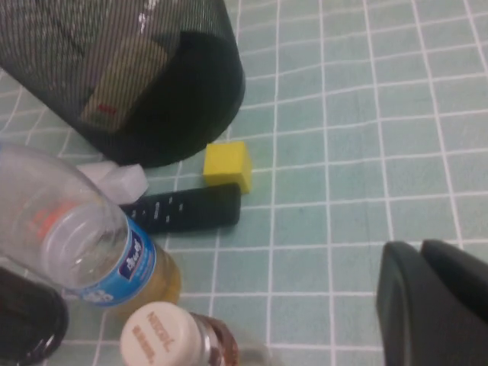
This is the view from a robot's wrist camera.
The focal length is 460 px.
Depth reading at the yellow cube at [227, 165]? A rough figure will do.
17 in.
In this image, is the yellow cube at [227, 165] narrower than 3.9 in? Answer yes or no.
Yes.
